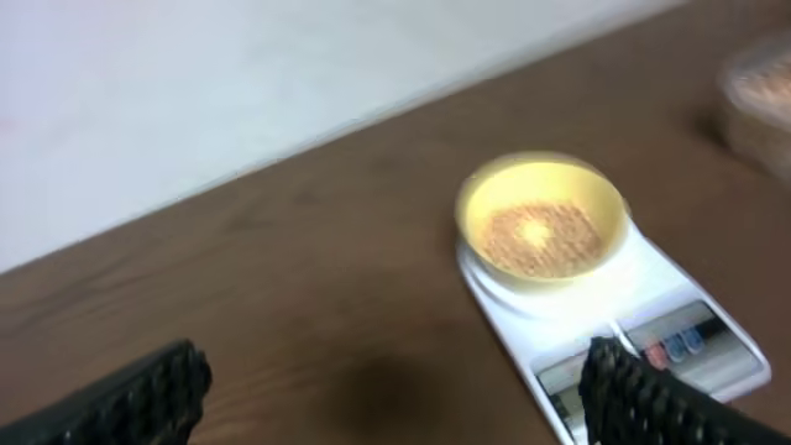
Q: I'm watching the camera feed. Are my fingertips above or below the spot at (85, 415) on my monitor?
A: above
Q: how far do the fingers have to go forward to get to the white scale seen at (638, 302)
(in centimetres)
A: 16.8 cm
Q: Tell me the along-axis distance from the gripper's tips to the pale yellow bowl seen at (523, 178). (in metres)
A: 0.255 m
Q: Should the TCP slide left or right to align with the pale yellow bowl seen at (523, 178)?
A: right
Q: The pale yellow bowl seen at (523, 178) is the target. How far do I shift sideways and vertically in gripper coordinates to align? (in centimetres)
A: right by 10.6 cm and down by 4.5 cm
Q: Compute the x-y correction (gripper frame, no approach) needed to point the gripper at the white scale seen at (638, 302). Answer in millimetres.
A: right by 177 mm and down by 110 mm
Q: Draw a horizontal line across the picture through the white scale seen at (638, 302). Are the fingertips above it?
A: no
